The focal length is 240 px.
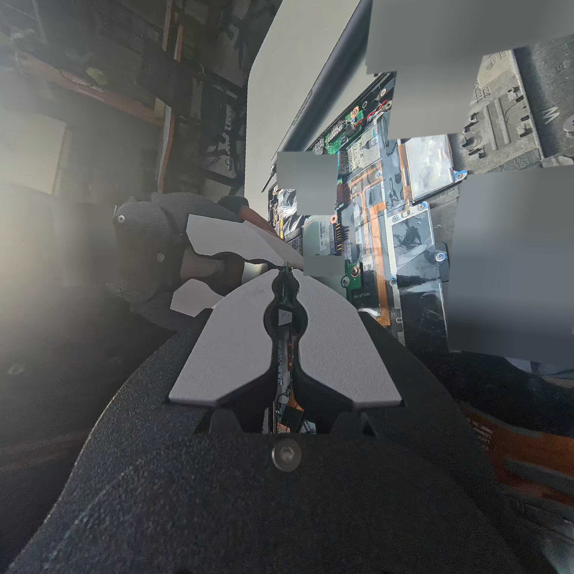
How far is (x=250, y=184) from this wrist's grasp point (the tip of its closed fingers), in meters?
0.238

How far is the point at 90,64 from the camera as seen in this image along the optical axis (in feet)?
12.225

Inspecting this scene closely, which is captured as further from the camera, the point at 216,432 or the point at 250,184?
the point at 250,184

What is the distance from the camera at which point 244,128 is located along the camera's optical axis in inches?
100.29

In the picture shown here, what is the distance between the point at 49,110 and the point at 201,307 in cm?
530.1

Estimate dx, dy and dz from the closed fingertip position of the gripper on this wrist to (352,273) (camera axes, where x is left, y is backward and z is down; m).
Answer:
(-0.041, -0.005, 0.000)

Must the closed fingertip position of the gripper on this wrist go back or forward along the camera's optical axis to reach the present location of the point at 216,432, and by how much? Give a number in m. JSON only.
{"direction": "back", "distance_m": 0.088}

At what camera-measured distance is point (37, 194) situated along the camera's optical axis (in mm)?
115

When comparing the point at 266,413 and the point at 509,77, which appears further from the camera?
the point at 266,413

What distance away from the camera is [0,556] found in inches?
5.98

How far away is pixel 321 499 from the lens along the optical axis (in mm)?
44

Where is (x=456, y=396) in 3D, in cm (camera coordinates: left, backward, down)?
(-6.9, -9.9, 4.5)

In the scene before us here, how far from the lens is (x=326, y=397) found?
2.64 inches

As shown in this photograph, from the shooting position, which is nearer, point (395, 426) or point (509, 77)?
point (395, 426)

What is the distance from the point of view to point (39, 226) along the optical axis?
11.7 centimetres

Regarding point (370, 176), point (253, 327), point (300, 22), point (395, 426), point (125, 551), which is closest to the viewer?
point (125, 551)

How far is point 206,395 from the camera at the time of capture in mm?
64

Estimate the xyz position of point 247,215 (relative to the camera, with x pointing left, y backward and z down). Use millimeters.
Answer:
(32, -195, -58)

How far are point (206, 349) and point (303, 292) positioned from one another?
4.7cm

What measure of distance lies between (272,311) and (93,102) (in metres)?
5.616

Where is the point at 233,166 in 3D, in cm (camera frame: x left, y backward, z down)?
(58.3, -264.7, -131.9)

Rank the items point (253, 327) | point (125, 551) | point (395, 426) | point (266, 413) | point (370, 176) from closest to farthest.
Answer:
point (125, 551) → point (395, 426) → point (253, 327) → point (370, 176) → point (266, 413)

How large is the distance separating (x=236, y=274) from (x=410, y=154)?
15.8 centimetres

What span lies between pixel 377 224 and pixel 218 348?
0.112 m

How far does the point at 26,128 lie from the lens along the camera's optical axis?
10.483 feet

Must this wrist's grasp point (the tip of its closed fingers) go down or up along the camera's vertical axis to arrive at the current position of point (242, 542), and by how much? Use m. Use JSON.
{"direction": "down", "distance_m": 0.050}

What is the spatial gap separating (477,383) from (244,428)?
167mm
